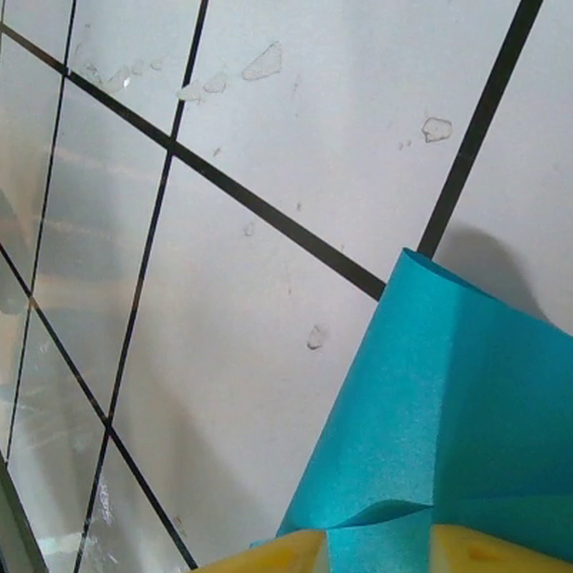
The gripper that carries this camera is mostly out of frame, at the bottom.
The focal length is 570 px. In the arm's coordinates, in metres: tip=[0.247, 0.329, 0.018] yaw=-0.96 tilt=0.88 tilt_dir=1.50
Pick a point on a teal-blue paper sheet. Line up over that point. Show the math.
Teal-blue paper sheet: at (476, 417)
Going straight down, the gripper lands at: (395, 551)
Gap right in the picture ~ 0.017 m
Gap up in the picture ~ 0.024 m
Picture right, in the arm's axes = (cos(yaw), sin(yaw)) = (cos(-0.96), sin(-0.96)) = (0.574, -0.819)
Picture up, in the arm's axes = (-sin(yaw), cos(yaw)) = (0.819, 0.574)
Move = gap right * picture right + gap up * picture up = 0.017 * (0.574, -0.819) + 0.024 * (0.819, 0.574) = (0.029, 0.000) m
New position = tip + move = (0.247, 0.329) + (0.029, 0.000) = (0.276, 0.329) m
Length of the move = sqrt(0.029**2 + 0.000**2) = 0.029 m
Lined up already (within 0.02 m)? 0.029 >= 0.02, so no
